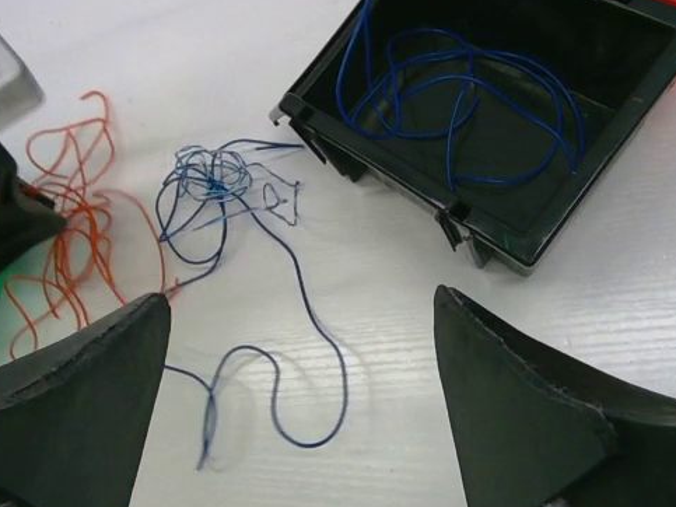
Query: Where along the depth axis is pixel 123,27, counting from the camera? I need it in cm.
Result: Approx. 43 cm
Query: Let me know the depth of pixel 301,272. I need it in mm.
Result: Approx. 324 mm
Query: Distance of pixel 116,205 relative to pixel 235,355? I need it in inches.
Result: Approx. 6 in
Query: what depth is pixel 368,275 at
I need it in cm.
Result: Approx. 31 cm
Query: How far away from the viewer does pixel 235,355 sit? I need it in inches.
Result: Approx. 13 in
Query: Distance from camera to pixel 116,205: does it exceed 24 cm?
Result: Yep
